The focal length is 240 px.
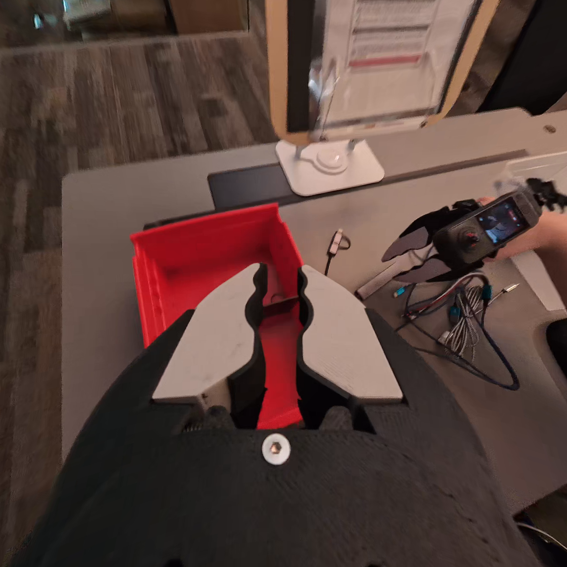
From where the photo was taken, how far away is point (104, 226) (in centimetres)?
43.7

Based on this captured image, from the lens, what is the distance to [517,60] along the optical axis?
2.362 ft

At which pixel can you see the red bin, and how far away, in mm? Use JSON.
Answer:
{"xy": [208, 245], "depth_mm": 388}

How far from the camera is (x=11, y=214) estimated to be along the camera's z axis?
122.9cm

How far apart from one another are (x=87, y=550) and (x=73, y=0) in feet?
10.827

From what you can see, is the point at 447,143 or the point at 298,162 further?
the point at 447,143

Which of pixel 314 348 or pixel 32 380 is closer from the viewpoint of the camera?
pixel 314 348

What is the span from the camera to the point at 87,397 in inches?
13.09

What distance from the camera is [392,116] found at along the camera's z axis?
39.6 cm

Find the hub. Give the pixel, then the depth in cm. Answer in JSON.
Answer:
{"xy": [377, 283], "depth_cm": 43.9}

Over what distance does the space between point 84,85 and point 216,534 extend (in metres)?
2.552

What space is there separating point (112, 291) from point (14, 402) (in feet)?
3.361

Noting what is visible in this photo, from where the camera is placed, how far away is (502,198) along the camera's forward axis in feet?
0.823

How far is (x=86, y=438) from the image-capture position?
2.18 inches

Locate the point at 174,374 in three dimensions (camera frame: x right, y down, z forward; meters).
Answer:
(-0.032, 0.027, 0.069)

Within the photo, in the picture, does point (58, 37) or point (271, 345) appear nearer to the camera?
point (271, 345)

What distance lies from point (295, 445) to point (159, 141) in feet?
6.246

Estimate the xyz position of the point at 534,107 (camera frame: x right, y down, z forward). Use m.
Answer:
(0.958, -0.671, 0.907)

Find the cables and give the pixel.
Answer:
(460, 325)

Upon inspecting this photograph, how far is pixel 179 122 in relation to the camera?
5.220 ft
